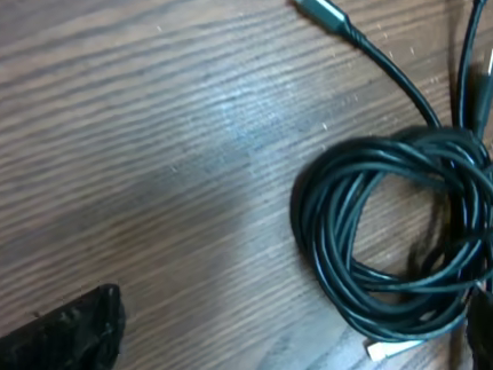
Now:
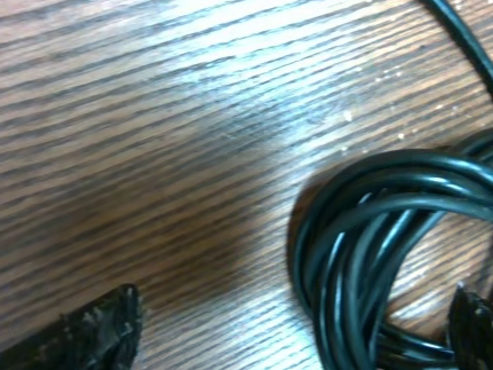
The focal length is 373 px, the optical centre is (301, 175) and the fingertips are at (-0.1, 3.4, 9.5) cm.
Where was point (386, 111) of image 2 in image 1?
[350, 122]
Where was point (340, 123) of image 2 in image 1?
[320, 130]
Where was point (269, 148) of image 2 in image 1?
[274, 148]
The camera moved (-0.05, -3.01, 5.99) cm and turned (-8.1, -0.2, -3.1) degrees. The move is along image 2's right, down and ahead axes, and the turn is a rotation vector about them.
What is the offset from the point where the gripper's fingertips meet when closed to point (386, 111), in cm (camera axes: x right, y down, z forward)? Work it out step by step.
Match in image 1: (350, 122)
Lens distortion: small
Corrected for the turn = (350, 122) rotated by (8.1, 0.2, 3.1) degrees = (357, 70)
Disparity in y = 70 − 111 = -41 px
Pixels from centre = 70 − 175 = -105 px
Depth = (focal length × move down − pixels from centre × move ahead) / disparity = (373 × (-3.01) − (-105) × 5.99) / (-41) = (-1122.73 − (-628.95)) / (-41) = -493.78 / (-41) = 12.0 cm
Right of the camera = (x − centre x) × depth / focal length = (386 − 301) × 12.0 / 373 = 2.7 cm
Down from the camera = (y − centre y) × depth / focal length = (111 − 175) × 12.0 / 373 = -2.1 cm
From the fingertips = (right, down, depth) − fingertips = (2.7, -2.1, 12.0) − (-0.1, 3.4, 9.5) = (2.8, -5.5, 2.5) cm
Between the fingers? no
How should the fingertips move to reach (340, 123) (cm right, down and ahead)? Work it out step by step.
Match in image 1: (320, 130)
Lens distortion: small
Corrected for the turn = (320, 130) rotated by (8.1, 0.2, 3.1) degrees = (326, 76)
Disparity in y = 76 − 123 = -47 px
Pixels from centre = 76 − 175 = -99 px
Depth = (focal length × move down − pixels from centre × move ahead) / disparity = (373 × (-3.01) − (-99) × 5.99) / (-47) = (-1122.73 − (-593.01)) / (-47) = -529.72 / (-47) = 11.3 cm
Right of the camera = (x − centre x) × depth / focal length = (340 − 301) × 11.3 / 373 = 1.2 cm
Down from the camera = (y − centre y) × depth / focal length = (123 − 175) × 11.3 / 373 = -1.6 cm
From the fingertips = (right, down, depth) − fingertips = (1.2, -1.6, 11.3) − (-0.1, 3.4, 9.5) = (1.3, -5.0, 1.8) cm
Between the fingers? no
